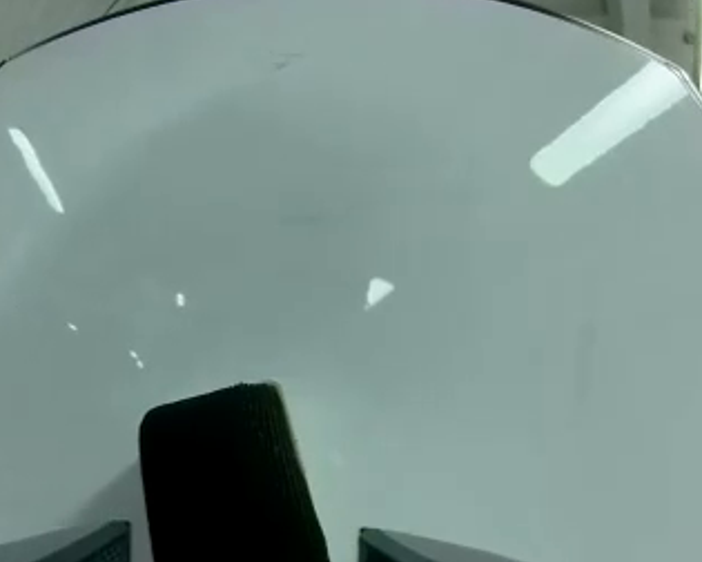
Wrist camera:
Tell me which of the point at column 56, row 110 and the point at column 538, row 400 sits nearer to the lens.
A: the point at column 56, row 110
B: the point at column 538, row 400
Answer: B
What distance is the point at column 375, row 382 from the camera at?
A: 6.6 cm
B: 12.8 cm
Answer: B
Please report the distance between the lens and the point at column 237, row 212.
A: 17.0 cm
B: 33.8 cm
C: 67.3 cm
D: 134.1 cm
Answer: A
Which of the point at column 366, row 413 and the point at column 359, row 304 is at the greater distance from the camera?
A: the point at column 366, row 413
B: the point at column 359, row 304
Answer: B
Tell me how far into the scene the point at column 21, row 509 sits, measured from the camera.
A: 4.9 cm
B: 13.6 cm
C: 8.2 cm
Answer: C
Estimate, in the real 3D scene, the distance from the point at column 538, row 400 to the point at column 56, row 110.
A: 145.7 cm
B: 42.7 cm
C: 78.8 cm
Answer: B
